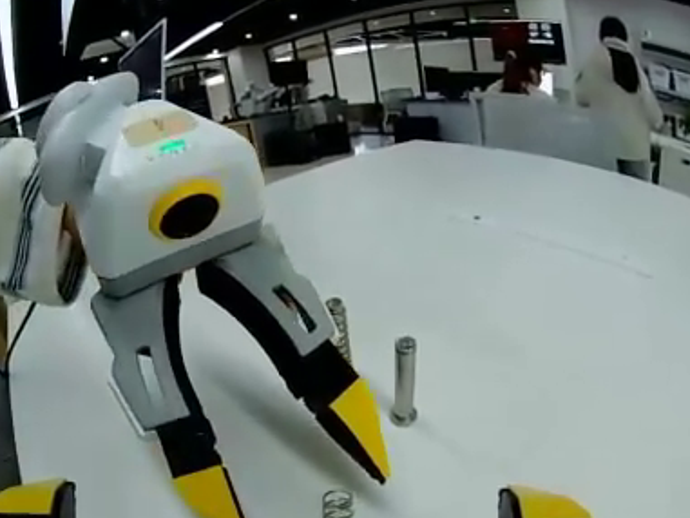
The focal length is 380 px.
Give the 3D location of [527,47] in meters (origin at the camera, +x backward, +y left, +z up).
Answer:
(-2.670, -1.624, 1.856)

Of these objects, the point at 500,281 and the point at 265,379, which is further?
the point at 500,281

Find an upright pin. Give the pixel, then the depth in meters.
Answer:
[404, 381], 0.207 meters

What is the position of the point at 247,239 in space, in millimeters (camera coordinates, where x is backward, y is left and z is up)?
(-168, 43, 9)

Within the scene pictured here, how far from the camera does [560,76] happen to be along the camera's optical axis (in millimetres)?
2701

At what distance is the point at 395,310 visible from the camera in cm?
33.7

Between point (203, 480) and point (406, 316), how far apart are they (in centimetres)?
23.3

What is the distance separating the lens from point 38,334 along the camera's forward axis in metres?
0.36

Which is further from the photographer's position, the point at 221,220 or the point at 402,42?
the point at 402,42

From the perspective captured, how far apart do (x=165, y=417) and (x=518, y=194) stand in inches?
25.68

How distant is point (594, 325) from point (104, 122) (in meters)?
0.37

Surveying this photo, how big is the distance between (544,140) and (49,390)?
1.34 metres

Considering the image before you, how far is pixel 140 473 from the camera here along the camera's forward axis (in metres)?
0.19

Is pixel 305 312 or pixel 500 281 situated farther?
pixel 500 281

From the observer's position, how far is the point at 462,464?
188mm

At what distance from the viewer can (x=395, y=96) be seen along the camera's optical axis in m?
5.35

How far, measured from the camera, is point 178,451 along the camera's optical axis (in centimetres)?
12.8

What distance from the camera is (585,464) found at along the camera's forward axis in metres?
0.17
